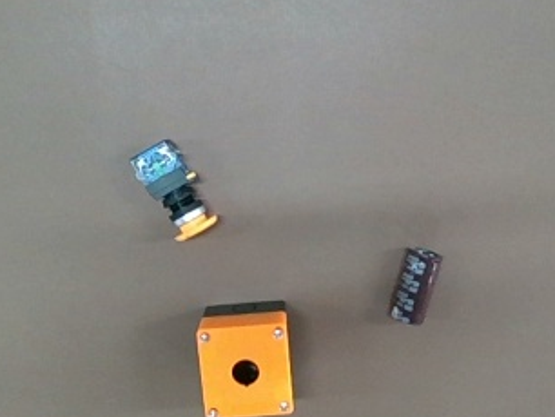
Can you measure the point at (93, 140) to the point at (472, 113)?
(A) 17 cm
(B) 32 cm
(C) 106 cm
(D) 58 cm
(B)
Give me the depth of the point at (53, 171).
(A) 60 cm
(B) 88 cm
(A)
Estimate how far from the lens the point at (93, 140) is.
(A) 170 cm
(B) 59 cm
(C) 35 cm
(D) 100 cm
(B)
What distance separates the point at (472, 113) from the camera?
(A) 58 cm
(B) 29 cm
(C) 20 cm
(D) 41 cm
(A)
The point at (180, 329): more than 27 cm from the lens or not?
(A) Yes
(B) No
(A)
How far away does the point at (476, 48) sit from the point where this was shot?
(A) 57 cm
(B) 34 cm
(A)
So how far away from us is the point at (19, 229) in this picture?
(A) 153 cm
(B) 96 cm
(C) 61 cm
(C)
